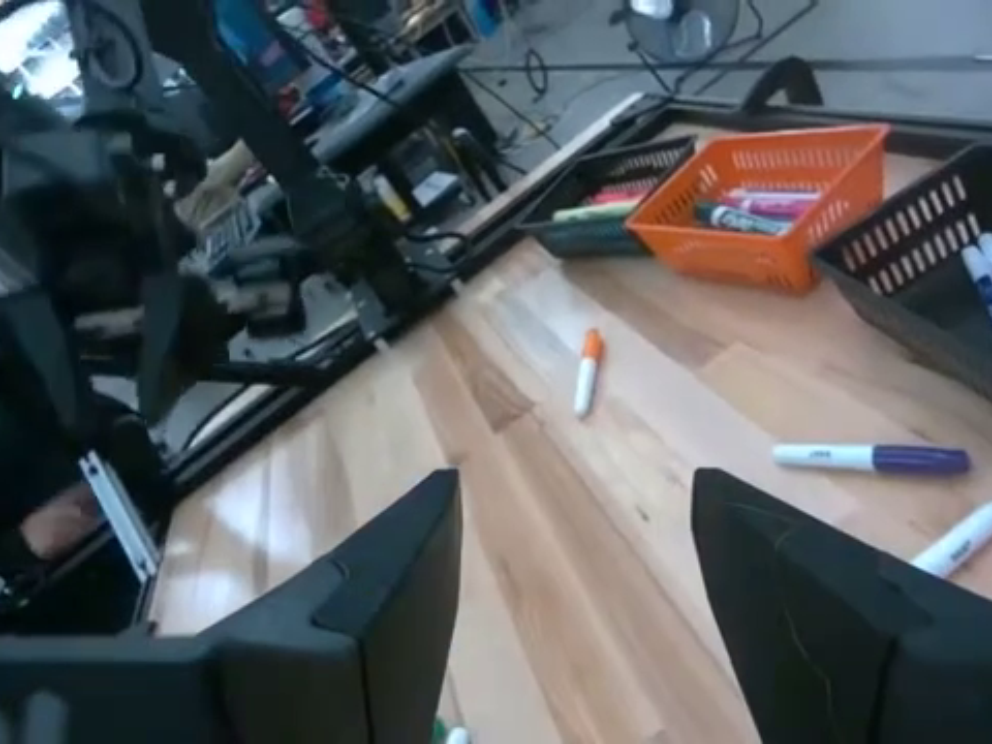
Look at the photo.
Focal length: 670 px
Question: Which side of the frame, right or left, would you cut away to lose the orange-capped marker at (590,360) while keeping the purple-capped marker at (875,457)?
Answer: Left

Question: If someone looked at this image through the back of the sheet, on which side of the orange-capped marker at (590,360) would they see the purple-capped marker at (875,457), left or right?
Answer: Left

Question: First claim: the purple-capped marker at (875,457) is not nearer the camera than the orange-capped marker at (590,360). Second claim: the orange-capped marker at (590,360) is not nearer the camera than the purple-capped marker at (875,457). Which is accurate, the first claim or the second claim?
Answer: The second claim

